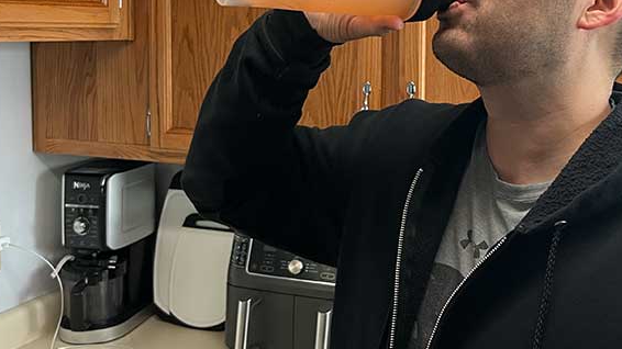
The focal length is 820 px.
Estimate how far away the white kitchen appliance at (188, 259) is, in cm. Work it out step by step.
Endpoints: (180, 172), (165, 317)
Physical size ≈ 37.2 cm
Size in the image = √((180 − 165)² + (317 − 172)²) = 146 px
Depth = focal length × physical size ÷ size in the image = 820 × 37.2 ÷ 146 = 208.9 cm
